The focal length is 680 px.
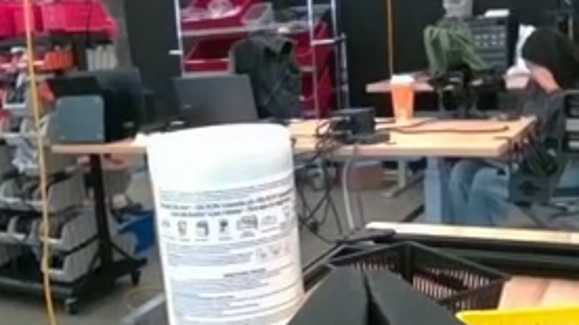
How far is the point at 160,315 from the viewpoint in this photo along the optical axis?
2.877 m

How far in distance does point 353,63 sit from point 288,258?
390.6 centimetres

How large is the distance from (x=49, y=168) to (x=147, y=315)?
75.5 centimetres

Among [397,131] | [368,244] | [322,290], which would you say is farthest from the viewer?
[397,131]

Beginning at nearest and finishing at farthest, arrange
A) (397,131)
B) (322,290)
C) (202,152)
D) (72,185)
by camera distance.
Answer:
(322,290)
(202,152)
(397,131)
(72,185)

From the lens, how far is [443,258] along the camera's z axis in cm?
69.1

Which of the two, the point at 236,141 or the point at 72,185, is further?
the point at 72,185

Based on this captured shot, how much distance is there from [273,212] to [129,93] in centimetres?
237.3

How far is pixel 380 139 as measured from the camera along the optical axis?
2204mm

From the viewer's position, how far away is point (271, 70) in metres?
2.806

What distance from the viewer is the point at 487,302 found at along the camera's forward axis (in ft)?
1.972

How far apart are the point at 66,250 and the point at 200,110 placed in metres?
0.915

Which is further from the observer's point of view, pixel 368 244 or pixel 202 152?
pixel 368 244

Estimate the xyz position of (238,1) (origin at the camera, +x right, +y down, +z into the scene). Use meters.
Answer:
(-0.327, -1.036, 4.413)

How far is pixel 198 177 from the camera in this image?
464mm

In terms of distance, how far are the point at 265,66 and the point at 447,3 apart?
1.463m

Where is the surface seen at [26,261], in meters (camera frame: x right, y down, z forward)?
(-1.235, 0.465, 3.191)

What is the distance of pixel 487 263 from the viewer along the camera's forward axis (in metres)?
0.774

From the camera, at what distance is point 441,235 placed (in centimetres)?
87.0

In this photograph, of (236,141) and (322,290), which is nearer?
(322,290)

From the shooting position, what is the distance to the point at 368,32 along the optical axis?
425.6 cm

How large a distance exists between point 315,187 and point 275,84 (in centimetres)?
99.6

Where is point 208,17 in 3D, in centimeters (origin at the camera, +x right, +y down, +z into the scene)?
(-52.1, -93.9, 446.5)
